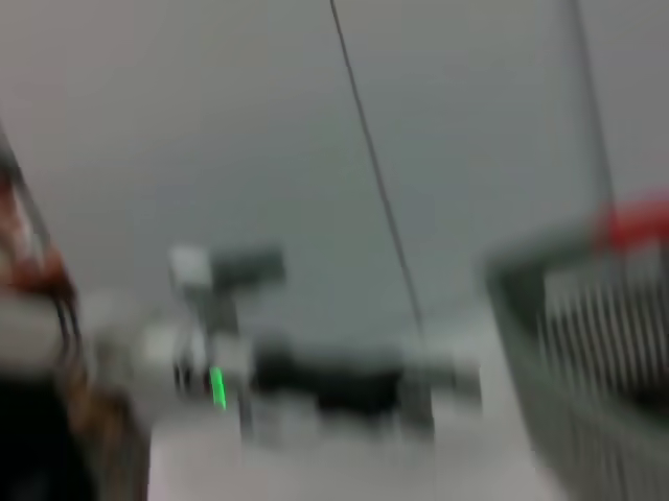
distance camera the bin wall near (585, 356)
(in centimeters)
57.7 centimeters
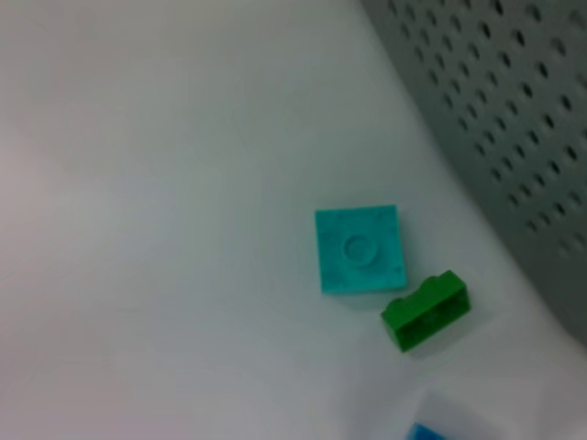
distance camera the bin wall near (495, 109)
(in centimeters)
16.8 centimeters
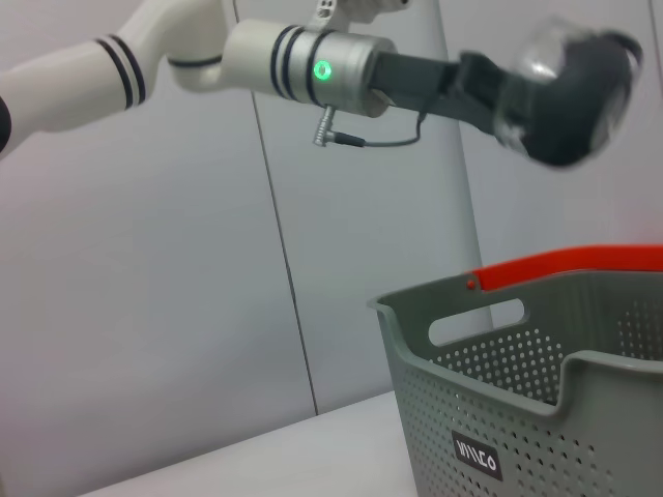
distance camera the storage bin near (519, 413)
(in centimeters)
36.3 centimeters
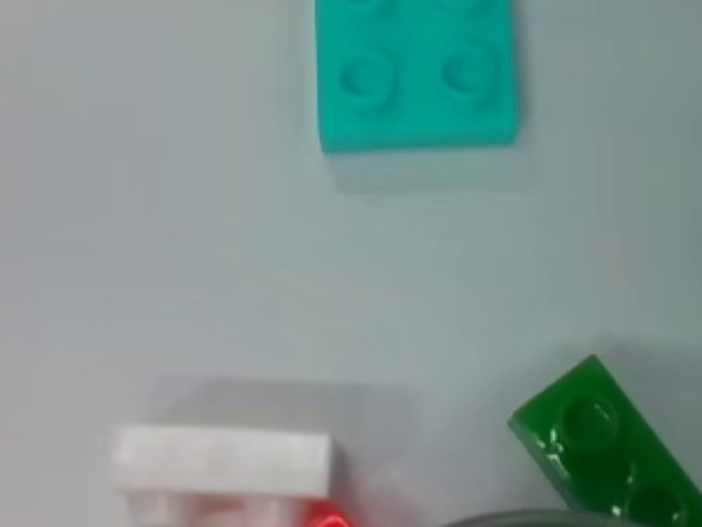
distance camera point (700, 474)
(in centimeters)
21.5 centimeters
